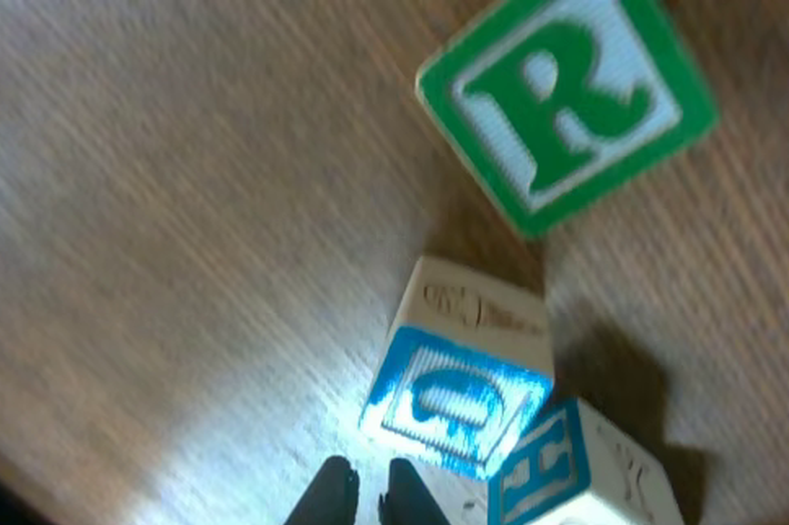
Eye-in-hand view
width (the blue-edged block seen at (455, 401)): 2.9 cm
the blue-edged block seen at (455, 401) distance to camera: 10.1 cm
